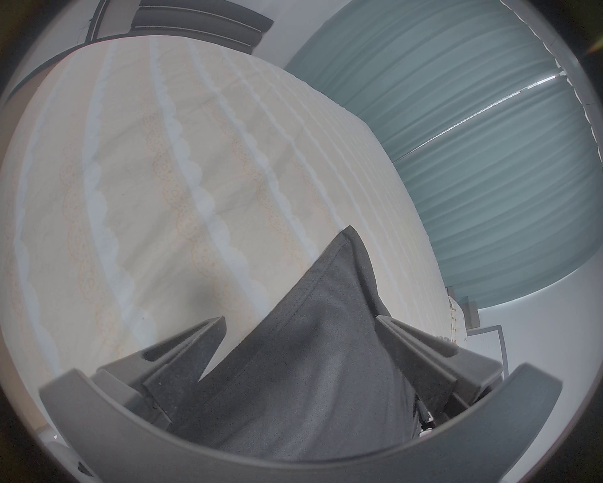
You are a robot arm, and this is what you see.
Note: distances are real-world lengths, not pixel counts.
The distance from the spot at pixel (397, 229) to the spot at pixel (373, 124) is 1264 mm.
The distance from the spot at pixel (349, 96) to the spot at pixel (279, 334) is 1798 mm.
The distance from the spot at pixel (154, 200) to the spot at pixel (162, 166) is 32 mm.
Seen from the camera, the spot at pixel (349, 96) lies at a depth of 1147 mm.
Looking through the camera, the spot at pixel (162, 166) is about 98 mm away.
